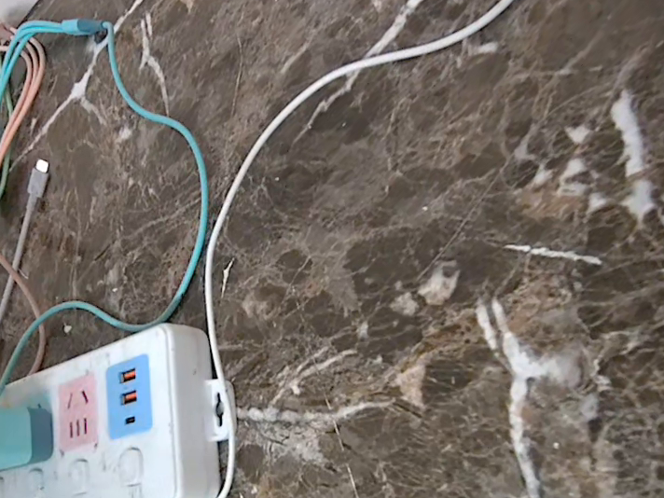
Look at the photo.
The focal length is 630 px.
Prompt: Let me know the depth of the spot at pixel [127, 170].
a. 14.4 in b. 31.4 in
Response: a

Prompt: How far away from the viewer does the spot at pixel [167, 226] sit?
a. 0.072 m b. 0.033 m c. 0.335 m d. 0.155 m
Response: c

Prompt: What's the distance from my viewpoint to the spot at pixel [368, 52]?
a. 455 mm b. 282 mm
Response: b

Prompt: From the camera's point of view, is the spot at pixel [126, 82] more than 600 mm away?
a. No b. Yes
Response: a

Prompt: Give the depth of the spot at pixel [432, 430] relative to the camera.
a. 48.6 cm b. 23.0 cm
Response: b

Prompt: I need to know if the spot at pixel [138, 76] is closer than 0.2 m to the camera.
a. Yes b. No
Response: b

